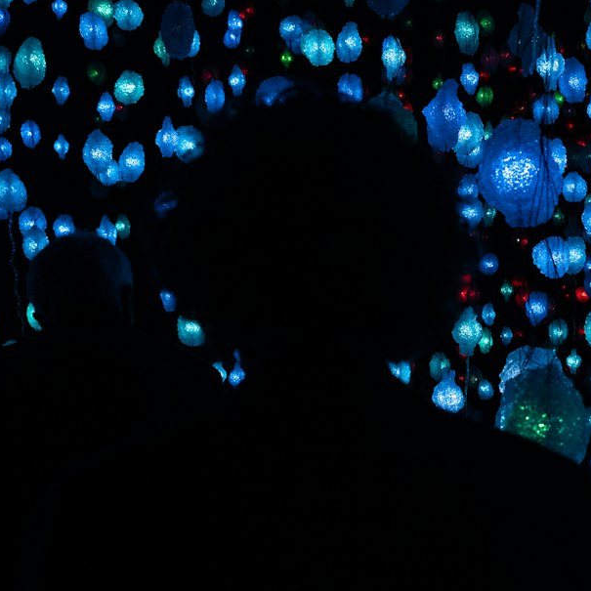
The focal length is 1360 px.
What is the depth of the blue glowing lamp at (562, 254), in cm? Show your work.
Endpoints: (532, 257), (586, 257)
Physical span ≈ 15.0 cm
Span in the image = 586 - 532 = 54 px
Depth = focal length × physical span / span in the image = 1360 × 15.0 / 54 = 377.8 cm
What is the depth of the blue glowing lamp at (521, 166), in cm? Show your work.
Endpoints: (521, 119), (521, 227)
Physical span ≈ 20.6 cm
Span in the image = 227 - 119 = 108 px
Depth = focal length × physical span / span in the image = 1360 × 20.6 / 108 = 259.4 cm
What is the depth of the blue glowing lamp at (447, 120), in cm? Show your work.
Endpoints: (441, 85), (453, 148)
Physical span ≈ 17.2 cm
Span in the image = √((453 - 441)² + (148 - 85)²) = 64 px
Depth = focal length × physical span / span in the image = 1360 × 17.2 / 64 = 365.5 cm
